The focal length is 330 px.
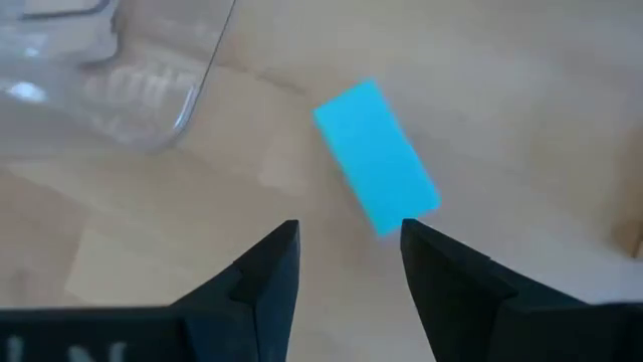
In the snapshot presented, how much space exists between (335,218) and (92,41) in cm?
16.5

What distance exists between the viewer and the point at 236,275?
0.222 feet

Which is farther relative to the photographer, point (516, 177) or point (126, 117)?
point (126, 117)

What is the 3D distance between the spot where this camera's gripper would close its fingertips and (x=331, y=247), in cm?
5.7

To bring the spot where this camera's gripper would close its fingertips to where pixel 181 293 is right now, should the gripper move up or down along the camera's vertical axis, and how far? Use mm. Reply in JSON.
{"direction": "down", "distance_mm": 42}

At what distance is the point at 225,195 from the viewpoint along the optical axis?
171mm

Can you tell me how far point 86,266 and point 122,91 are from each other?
0.101 meters

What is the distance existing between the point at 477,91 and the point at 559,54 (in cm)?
4.0

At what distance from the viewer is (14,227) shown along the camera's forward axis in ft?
0.615

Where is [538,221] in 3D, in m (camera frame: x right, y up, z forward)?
(0.103, -0.019, 0.152)

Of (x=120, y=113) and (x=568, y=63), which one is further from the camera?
(x=120, y=113)

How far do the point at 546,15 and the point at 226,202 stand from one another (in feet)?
0.593

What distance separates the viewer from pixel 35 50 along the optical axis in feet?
0.581

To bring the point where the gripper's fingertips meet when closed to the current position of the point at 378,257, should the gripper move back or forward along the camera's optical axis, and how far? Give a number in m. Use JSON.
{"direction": "forward", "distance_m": 0.052}

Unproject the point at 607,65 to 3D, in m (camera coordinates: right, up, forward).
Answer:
(0.133, 0.053, 0.148)

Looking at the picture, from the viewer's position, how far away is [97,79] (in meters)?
0.178

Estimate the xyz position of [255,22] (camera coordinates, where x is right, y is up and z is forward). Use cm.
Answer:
(-3.3, 8.3, 16.8)

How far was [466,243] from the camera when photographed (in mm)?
155

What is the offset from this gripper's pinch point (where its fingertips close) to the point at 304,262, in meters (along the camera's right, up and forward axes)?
(-0.018, -0.023, 0.056)

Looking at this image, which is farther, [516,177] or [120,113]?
[120,113]

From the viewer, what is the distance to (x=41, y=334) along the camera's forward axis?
0.035 metres

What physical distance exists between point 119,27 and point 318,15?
111 mm

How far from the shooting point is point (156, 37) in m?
0.174

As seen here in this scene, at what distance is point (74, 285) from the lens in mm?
183

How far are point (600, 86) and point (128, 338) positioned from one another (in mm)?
198
